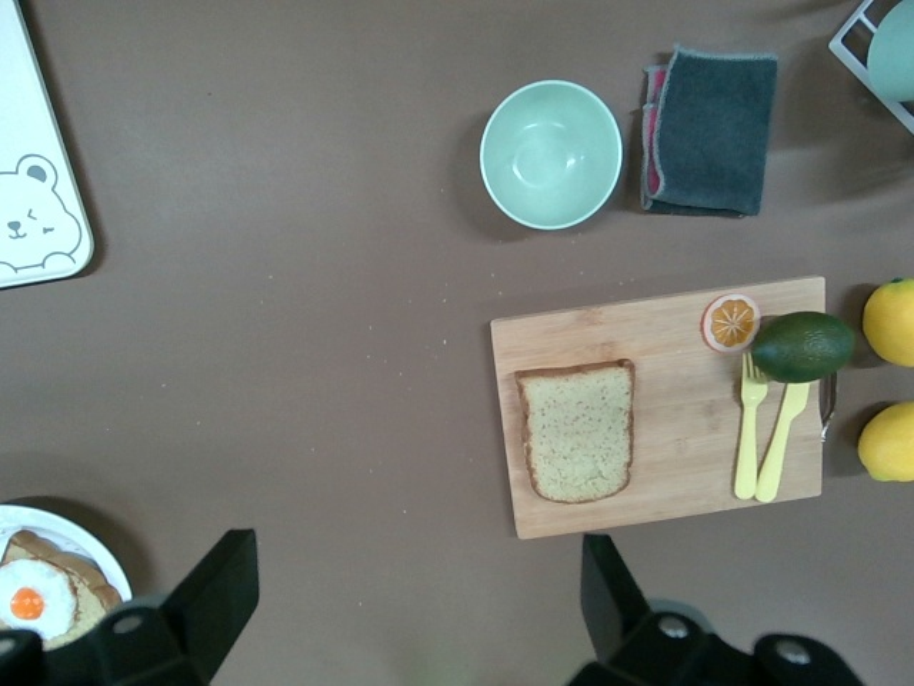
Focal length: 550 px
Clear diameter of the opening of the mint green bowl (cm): 10.6 cm
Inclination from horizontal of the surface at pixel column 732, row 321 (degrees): 2°
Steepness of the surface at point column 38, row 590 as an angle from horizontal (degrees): 9°
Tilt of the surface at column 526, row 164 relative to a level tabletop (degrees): 7°
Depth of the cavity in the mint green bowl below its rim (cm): 4.0 cm
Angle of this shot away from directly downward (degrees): 13°
